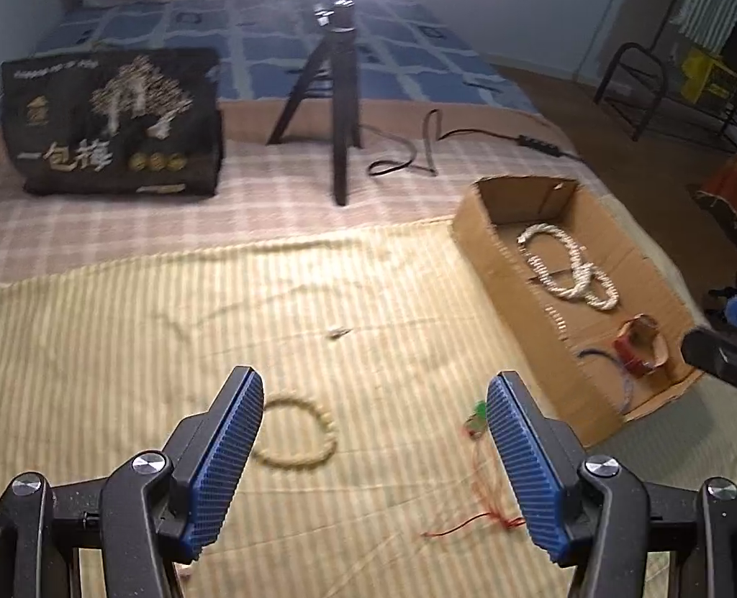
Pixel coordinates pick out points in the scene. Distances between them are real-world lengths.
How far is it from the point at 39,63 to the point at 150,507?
1.396ft

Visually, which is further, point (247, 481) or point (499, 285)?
point (499, 285)

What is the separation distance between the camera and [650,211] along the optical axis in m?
1.268

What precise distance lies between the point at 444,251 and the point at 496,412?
12.88 inches

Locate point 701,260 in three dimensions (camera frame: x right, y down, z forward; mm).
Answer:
(1104, -104, 1167)

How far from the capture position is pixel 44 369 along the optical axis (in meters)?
0.267

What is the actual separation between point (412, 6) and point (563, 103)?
0.915 meters

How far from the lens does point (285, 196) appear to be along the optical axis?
43.7cm

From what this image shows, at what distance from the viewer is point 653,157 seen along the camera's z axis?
1561 mm

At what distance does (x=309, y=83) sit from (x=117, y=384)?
344 mm

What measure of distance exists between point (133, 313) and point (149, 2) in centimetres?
93.3

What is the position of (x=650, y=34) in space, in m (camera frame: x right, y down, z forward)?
(1.537, -1.396, 1.714)

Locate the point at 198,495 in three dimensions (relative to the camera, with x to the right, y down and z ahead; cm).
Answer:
(-3.2, 3.8, 7.4)

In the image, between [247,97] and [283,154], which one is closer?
[283,154]

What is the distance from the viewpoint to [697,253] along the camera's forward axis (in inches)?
46.83

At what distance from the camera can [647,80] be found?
1.539m

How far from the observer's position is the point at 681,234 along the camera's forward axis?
1.229 meters

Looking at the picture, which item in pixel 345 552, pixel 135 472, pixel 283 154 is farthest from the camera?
pixel 283 154

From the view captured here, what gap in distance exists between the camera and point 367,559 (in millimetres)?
247

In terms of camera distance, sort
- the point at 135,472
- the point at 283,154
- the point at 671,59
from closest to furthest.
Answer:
the point at 135,472 < the point at 283,154 < the point at 671,59

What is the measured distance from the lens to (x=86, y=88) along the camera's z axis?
311 millimetres

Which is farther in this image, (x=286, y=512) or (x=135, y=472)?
(x=286, y=512)

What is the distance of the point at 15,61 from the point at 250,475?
0.421 m
